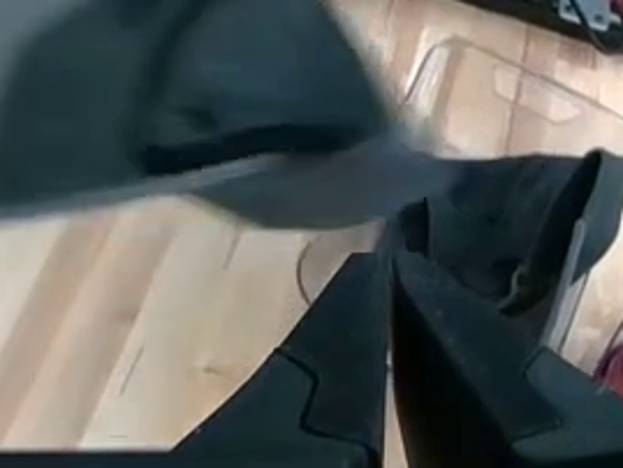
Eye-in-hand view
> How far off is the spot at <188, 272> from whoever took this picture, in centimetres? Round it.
56 centimetres
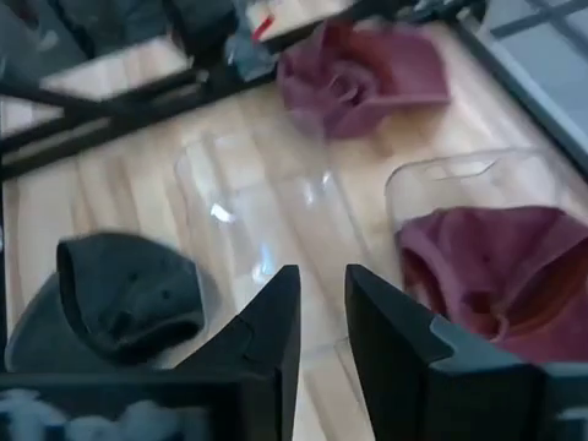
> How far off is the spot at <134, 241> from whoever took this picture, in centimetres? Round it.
49 centimetres
